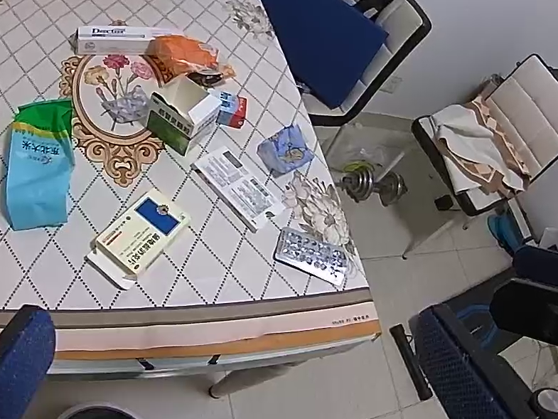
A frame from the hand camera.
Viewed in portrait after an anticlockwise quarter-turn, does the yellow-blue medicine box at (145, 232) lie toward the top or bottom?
bottom
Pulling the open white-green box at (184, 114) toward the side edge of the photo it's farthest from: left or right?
right
